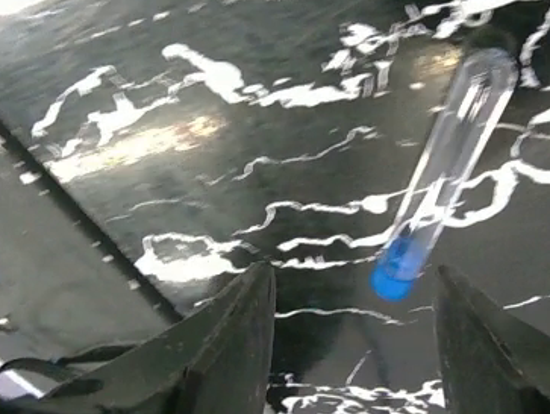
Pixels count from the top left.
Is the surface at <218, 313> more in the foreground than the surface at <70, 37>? yes
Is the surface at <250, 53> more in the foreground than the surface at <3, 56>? yes
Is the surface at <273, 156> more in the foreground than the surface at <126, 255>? yes
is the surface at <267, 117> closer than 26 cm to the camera yes
